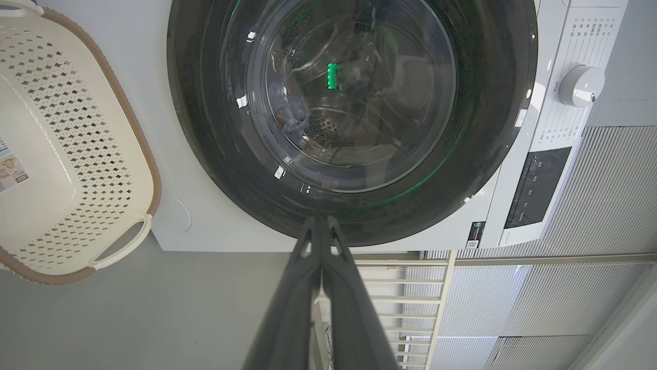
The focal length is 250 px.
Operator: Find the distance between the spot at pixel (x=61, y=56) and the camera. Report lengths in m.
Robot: The spot at pixel (x=61, y=56) sits about 0.296 meters away.
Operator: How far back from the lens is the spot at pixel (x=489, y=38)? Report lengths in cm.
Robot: Roughly 26.1 centimeters.
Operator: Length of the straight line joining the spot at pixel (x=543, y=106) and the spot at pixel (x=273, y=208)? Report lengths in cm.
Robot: Somewhere around 39.7 centimeters.
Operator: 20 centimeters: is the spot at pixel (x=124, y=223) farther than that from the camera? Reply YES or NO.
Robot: YES
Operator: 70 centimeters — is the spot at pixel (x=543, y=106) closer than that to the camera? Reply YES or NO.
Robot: YES
